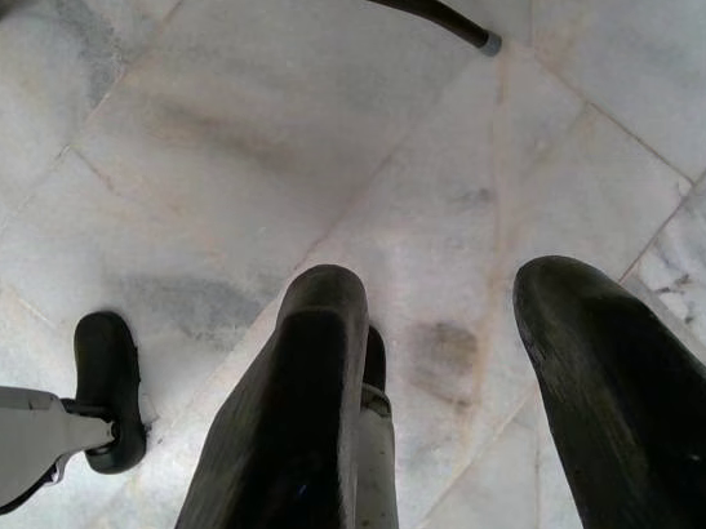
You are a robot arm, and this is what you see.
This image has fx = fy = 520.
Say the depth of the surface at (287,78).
approx. 61.8 cm
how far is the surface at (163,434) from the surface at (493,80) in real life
approx. 58.0 cm
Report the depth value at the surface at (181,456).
approx. 63.9 cm
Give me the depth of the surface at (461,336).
approx. 62.4 cm
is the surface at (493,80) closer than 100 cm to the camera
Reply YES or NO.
YES
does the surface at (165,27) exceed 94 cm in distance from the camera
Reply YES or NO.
NO
